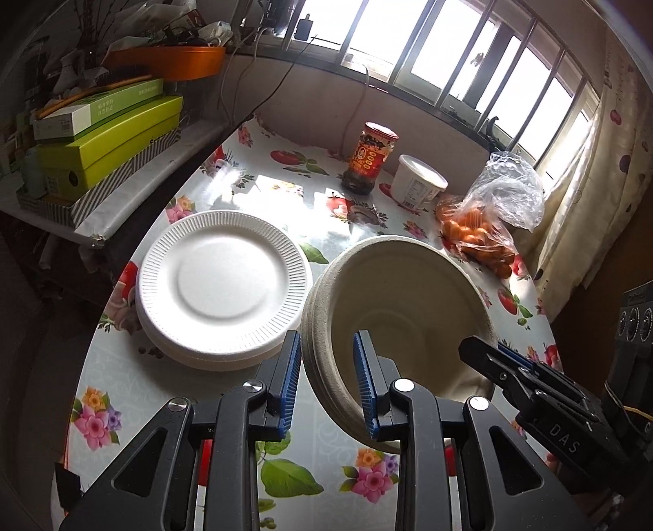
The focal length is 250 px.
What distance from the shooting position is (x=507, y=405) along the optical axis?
0.832 ft

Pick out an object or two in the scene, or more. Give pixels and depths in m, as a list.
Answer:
- tabletop (134, 392): 0.148 m

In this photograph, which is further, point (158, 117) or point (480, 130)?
point (480, 130)

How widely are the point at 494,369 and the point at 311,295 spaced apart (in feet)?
0.384

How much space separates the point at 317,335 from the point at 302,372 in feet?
0.410

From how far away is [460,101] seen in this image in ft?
1.735

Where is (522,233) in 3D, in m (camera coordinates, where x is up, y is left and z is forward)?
(0.146, -0.697, 0.675)

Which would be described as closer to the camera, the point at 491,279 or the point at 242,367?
the point at 242,367

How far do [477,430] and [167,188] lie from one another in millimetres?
514

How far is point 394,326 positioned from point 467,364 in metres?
0.063

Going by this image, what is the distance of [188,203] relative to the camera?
0.944 ft

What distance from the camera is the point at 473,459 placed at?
0.047 m

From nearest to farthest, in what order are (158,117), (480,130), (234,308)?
1. (234,308)
2. (158,117)
3. (480,130)

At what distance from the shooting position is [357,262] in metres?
0.149

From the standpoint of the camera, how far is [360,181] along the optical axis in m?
0.450

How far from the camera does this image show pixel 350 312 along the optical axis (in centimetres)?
16.5

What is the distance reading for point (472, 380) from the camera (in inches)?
5.35

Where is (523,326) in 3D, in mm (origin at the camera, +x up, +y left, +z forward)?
(-108, -408, 389)
